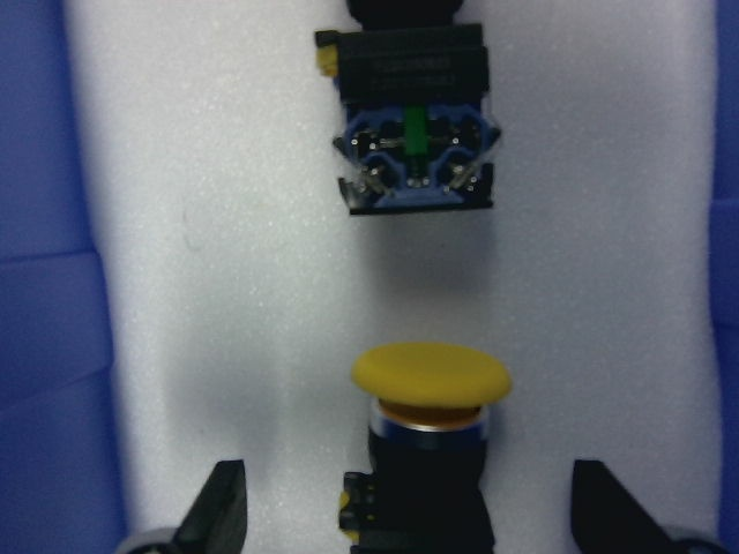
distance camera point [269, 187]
About 14.8 cm
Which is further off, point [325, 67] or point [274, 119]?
Point [274, 119]
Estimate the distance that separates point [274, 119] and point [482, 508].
About 11.4 cm
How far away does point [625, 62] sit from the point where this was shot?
About 14.2 cm
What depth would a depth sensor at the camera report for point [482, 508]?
About 13.0 cm
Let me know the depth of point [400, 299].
About 15.0 cm
